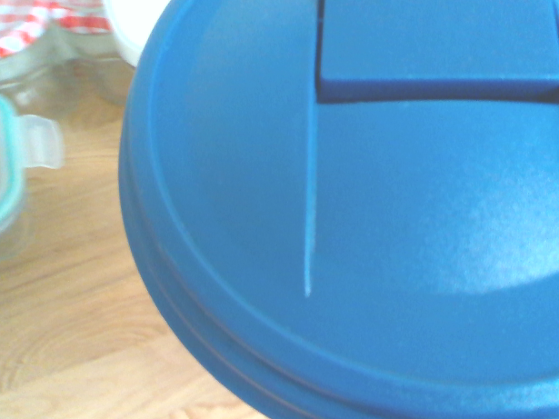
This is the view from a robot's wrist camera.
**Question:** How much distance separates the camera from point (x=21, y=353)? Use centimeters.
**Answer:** 37 cm.

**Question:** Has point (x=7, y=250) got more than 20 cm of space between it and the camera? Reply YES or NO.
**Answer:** YES.

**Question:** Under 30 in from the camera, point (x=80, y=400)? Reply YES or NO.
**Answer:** YES.

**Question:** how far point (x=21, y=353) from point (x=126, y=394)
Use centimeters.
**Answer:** 8 cm.

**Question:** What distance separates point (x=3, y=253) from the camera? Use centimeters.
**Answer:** 40 cm.

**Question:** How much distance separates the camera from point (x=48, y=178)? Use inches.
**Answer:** 17 in.

